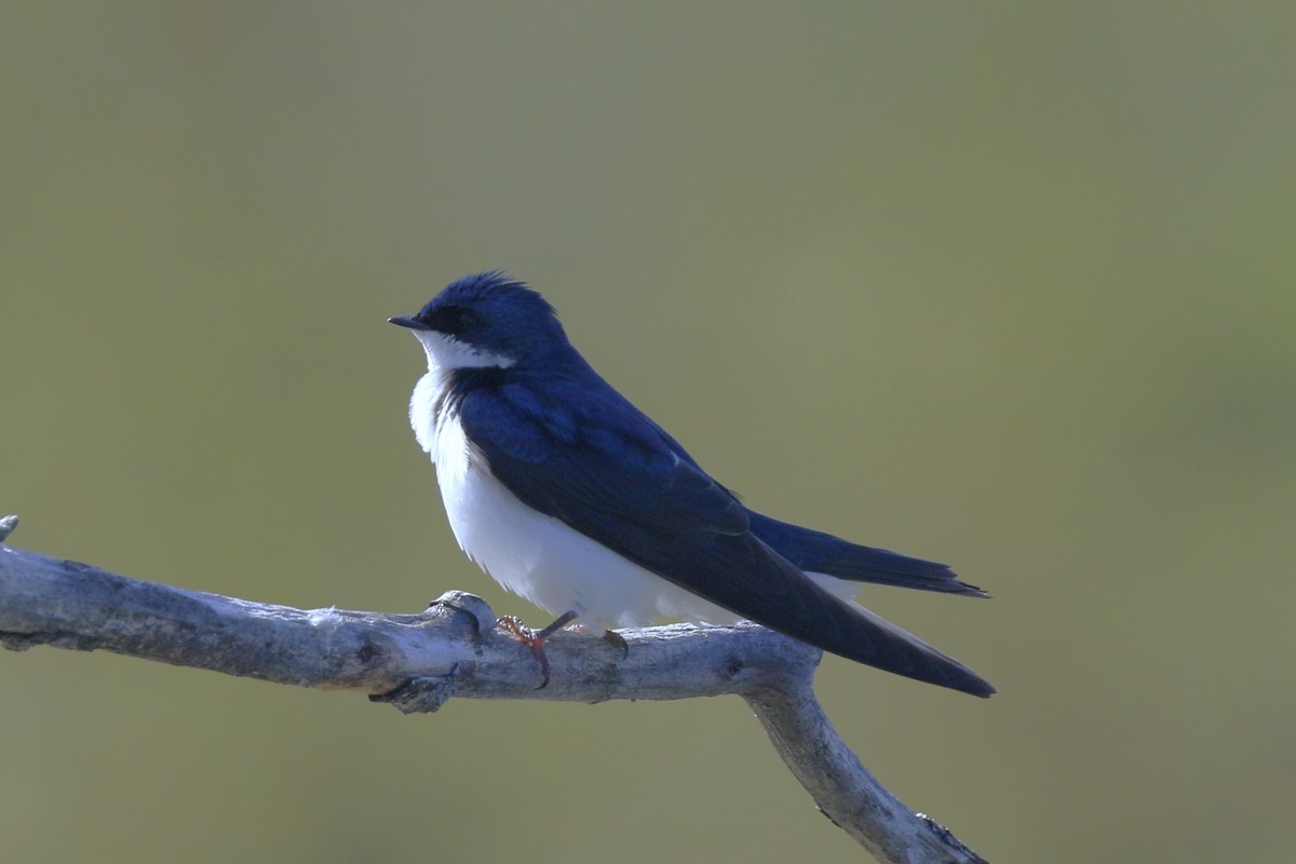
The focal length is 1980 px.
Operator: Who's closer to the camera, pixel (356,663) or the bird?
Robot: pixel (356,663)
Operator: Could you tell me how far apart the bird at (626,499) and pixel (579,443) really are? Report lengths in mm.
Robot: approximately 15 mm
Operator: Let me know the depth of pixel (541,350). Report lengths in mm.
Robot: approximately 408 mm
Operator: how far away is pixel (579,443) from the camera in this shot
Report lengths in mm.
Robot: approximately 381 mm
